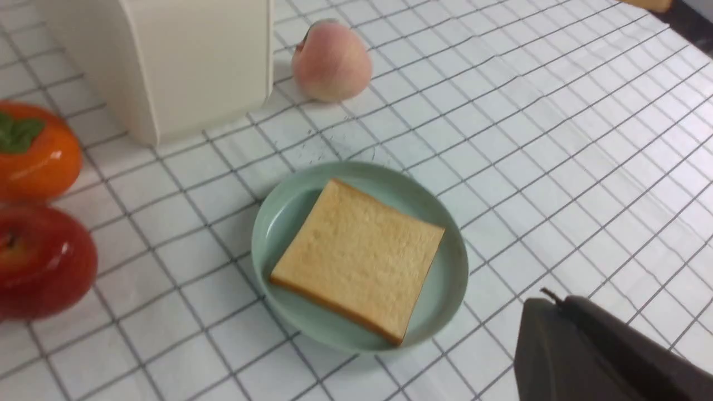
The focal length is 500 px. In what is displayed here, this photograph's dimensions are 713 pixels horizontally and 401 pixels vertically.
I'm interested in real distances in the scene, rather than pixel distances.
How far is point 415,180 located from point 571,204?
0.615 ft

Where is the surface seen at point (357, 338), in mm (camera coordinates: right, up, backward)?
(-2, -102, -389)

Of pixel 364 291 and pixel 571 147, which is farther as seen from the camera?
pixel 571 147

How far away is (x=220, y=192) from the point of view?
1.467ft

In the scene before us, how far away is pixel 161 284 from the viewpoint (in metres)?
0.388

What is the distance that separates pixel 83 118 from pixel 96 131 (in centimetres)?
1.8

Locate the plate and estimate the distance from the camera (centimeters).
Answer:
[281,220], 44.0 centimeters

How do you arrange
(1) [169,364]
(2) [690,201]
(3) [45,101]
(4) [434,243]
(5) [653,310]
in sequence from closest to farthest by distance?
(1) [169,364]
(4) [434,243]
(3) [45,101]
(5) [653,310]
(2) [690,201]

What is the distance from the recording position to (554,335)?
9.8cm

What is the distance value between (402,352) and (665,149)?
0.463 m

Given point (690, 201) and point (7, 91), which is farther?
point (690, 201)

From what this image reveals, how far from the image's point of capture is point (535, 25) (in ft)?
2.397

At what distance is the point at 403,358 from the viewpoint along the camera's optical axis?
0.402m

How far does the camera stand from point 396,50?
24.49 inches

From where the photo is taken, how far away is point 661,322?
0.485 m

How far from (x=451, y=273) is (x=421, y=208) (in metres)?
0.071

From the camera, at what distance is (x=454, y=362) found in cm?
41.0

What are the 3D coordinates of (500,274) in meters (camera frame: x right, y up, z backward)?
(0.131, -0.064, -0.471)
